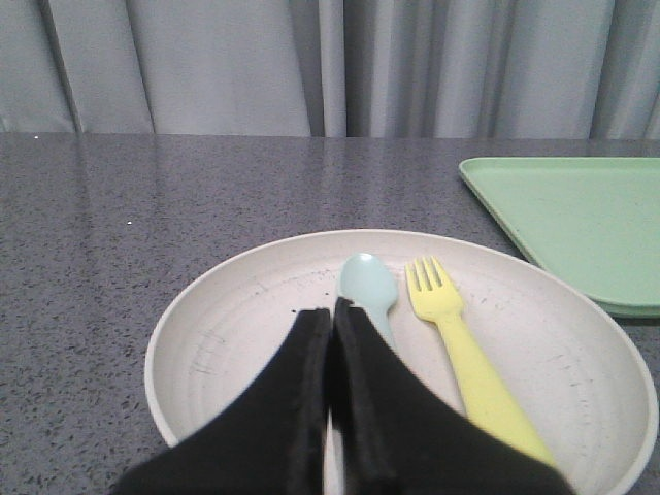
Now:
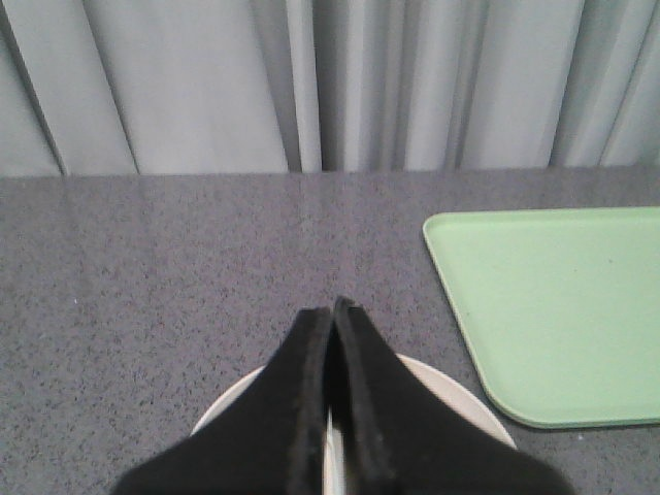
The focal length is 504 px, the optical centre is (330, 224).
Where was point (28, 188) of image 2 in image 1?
[40, 139]
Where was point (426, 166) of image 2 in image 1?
[457, 135]
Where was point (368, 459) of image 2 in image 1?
on the gripper
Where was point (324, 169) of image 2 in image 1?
[349, 135]
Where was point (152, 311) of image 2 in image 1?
[156, 221]
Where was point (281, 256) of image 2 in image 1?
[302, 188]
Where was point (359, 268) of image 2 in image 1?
[388, 198]
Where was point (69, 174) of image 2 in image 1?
[84, 131]
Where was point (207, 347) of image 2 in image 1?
[216, 247]
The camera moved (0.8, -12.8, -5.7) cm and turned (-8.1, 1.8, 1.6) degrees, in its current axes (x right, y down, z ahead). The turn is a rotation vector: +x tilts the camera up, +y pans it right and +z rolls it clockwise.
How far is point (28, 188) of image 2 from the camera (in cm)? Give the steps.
Same point in image 1: (40, 139)
Lens distortion: small
Without the rotation = (40, 139) rotated by (8.1, -1.8, -1.6) degrees = (5, 70)
Disparity in y = 70 − 188 = -118 px
Pixels from centre = 70 − 224 = -154 px
Depth = (focal length × move down − pixels from centre × move ahead) / disparity = (504 × (-12.8) − (-154) × (-5.7)) / (-118) = (-6451.2 − 877.8) / (-118) = -7329 / (-118) = 62.1 cm
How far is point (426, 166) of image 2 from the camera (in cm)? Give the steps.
Same point in image 1: (457, 135)
Lens distortion: small
Without the rotation = (457, 135) rotated by (8.1, -1.8, -1.6) degrees = (441, 57)
Disparity in y = 57 − 166 = -109 px
Pixels from centre = 57 − 224 = -167 px
Depth = (focal length × move down − pixels from centre × move ahead) / disparity = (504 × (-12.8) − (-167) × (-5.7)) / (-109) = (-6451.2 − 951.9) / (-109) = -7403.1 / (-109) = 67.9 cm
